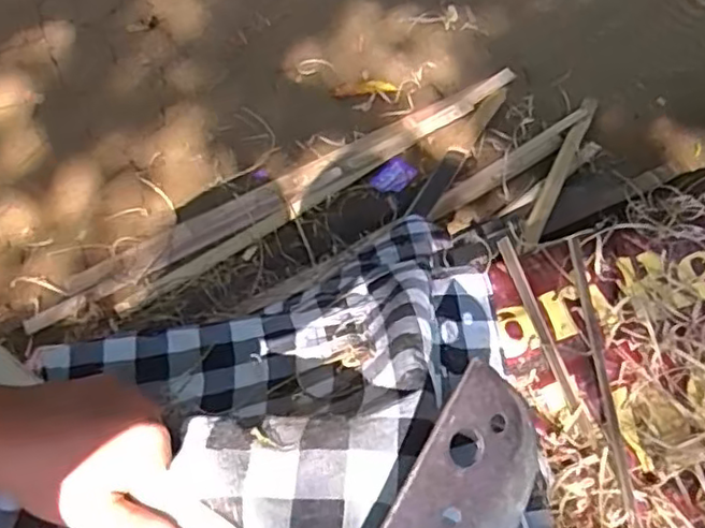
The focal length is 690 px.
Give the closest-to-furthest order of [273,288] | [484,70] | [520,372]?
[520,372], [273,288], [484,70]

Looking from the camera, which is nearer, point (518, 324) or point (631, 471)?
point (631, 471)

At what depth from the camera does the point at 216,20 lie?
60.34 inches

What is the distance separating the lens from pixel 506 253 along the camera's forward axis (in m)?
0.701

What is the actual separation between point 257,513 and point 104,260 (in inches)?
37.03

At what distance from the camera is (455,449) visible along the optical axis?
0.344 metres

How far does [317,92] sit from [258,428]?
1.071m

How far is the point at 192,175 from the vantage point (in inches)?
53.05

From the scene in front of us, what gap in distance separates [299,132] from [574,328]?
831 millimetres

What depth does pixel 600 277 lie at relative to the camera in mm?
692

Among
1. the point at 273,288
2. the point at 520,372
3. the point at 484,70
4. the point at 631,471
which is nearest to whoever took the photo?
the point at 631,471

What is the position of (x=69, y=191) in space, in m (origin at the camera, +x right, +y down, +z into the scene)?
(-0.549, -0.141, 1.359)

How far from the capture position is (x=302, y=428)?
42.7 centimetres

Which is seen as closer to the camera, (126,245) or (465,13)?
(126,245)

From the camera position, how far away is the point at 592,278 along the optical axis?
692mm

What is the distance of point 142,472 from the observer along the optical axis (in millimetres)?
407

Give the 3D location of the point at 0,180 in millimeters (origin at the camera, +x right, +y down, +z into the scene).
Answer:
(-698, -165, 1395)

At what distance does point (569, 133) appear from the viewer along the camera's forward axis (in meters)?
1.256

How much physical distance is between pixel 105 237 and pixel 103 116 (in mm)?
327

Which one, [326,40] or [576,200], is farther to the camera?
[326,40]

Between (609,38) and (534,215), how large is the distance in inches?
20.24

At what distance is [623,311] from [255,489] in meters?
0.412

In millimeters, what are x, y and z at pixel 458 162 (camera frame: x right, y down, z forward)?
(180, -172, 1157)
